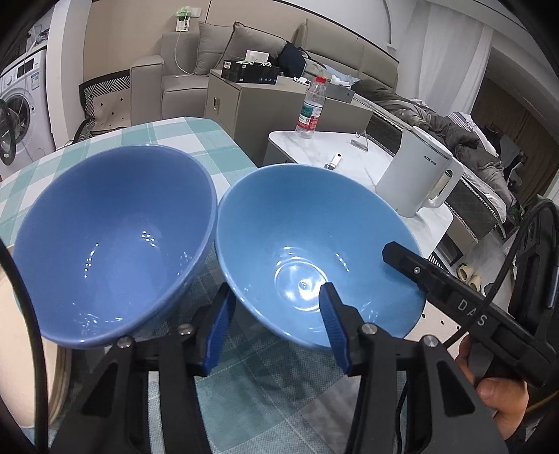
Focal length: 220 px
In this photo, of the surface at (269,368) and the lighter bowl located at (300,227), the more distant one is the lighter bowl located at (300,227).
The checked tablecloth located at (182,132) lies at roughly 14.5 inches from the camera.
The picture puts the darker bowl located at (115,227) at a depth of 6.3 inches.
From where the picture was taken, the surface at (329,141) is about 29.2 inches away.
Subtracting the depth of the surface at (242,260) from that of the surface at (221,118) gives 23.6 inches.
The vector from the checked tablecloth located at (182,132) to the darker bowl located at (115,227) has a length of 11.3 inches.
